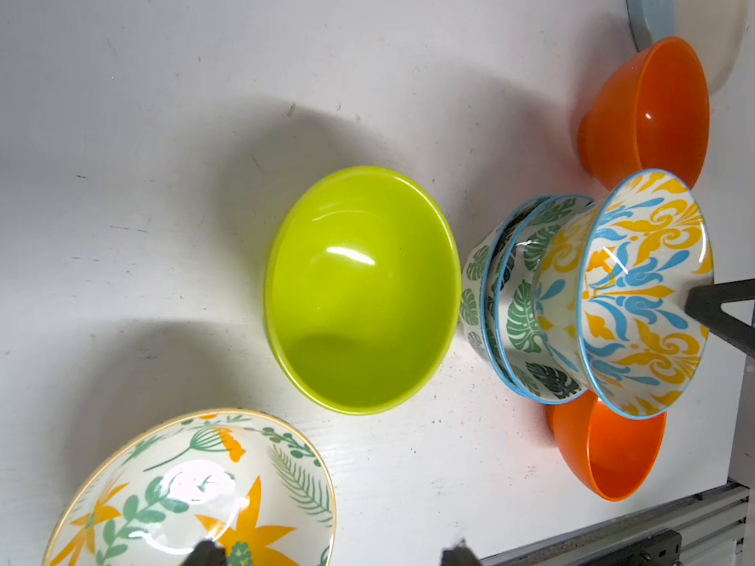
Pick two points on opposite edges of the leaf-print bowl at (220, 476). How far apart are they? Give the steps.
Actual span ~ 12.1 cm
Edge pixels: (47, 547), (331, 549)
Span in the image = sqrt((331 - 47)**2 + (549 - 547)**2) = 284 px
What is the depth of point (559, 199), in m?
0.244
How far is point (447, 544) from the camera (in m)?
0.323
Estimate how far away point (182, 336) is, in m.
0.218
